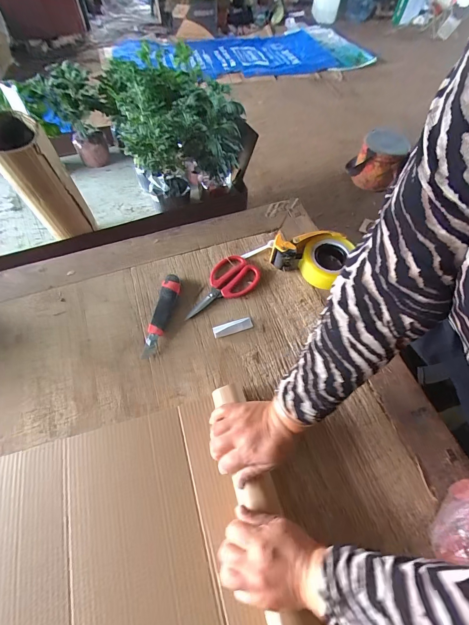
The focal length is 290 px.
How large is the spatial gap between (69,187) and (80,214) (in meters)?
0.086

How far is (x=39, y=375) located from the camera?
53.3 cm

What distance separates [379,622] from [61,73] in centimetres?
128.6

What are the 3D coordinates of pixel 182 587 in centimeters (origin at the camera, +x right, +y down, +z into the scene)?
(-7.0, 37.6, 40.1)

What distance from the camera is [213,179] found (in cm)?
94.6

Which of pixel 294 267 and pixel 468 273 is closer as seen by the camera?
pixel 468 273

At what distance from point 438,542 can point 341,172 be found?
2101 millimetres

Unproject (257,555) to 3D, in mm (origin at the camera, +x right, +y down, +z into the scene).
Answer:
(27, 292, 353)

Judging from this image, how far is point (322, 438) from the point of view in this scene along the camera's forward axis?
49.2 cm

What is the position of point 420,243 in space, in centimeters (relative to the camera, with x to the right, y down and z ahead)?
(14.9, -5.6, 23.6)

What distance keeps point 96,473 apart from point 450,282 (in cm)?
53.2

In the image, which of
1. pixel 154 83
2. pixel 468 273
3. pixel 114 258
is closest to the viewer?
pixel 468 273

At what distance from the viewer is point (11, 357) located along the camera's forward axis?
0.548m

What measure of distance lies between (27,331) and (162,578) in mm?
478

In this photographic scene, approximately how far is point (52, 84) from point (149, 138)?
0.385 metres

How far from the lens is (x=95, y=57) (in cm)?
189.6

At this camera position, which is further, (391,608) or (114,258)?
(114,258)

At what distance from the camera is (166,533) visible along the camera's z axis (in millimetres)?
432

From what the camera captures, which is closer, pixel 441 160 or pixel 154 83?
pixel 441 160

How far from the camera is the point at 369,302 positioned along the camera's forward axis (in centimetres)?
31.4

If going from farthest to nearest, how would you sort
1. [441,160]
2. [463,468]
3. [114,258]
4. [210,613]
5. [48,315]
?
[114,258], [48,315], [463,468], [210,613], [441,160]

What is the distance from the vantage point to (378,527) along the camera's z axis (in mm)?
433

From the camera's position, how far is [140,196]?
3.402 feet
